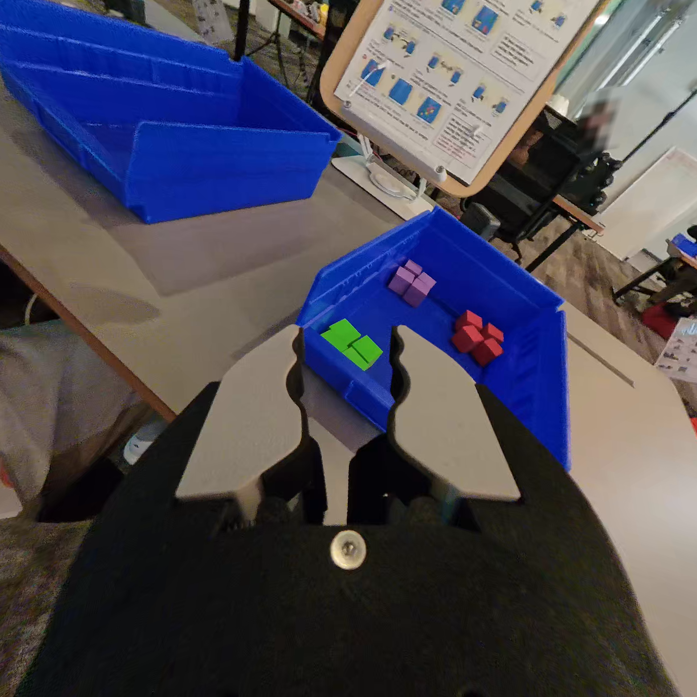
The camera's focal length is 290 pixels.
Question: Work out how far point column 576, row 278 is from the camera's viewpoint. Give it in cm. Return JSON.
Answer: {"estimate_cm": 347.3}

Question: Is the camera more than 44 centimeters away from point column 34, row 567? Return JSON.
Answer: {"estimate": false}

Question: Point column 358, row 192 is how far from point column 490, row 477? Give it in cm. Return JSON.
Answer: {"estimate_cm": 61.2}

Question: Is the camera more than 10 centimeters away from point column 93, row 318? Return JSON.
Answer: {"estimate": true}

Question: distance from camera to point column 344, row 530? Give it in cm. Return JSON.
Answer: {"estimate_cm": 5.3}

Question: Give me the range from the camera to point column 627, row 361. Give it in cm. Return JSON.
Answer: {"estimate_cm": 62.0}

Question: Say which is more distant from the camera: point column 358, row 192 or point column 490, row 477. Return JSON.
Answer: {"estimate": "point column 358, row 192"}

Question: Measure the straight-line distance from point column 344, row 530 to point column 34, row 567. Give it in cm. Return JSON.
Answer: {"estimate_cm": 31.1}

